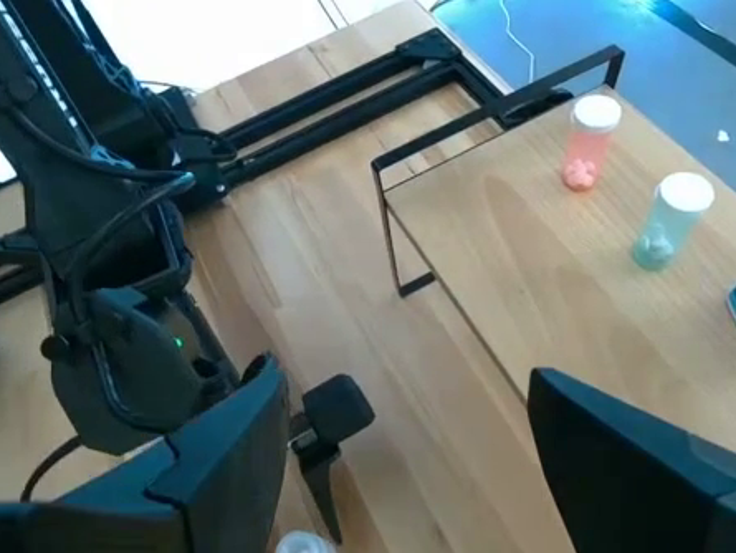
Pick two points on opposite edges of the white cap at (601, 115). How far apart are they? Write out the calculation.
True size ~ 2.7 cm
Edges: (575, 106), (619, 121)
Apparent size = sqrt((619 - 575)**2 + (121 - 106)**2) = 46 px
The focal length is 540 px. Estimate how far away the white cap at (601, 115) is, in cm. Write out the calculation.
Distance = focal length * true size / apparent size = 540 * 2.7 / 46 = 31.7 cm
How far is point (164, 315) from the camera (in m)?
0.266
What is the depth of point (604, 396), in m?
0.090
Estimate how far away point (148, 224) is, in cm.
27.6
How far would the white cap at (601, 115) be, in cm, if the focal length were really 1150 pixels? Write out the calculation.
Distance = focal length * true size / apparent size = 1150 * 2.7 / 46 = 67.5 cm
